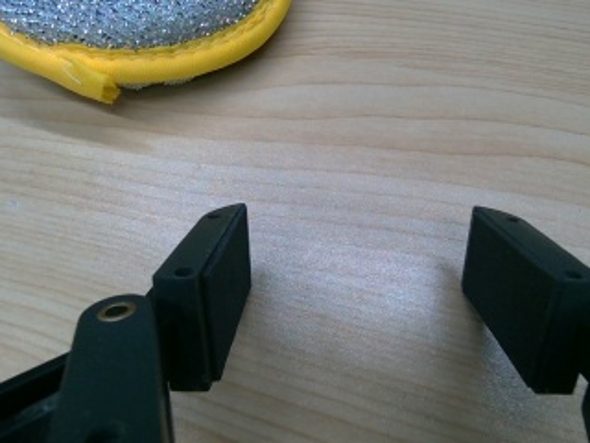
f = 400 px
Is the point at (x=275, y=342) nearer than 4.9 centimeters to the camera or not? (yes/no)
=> No.
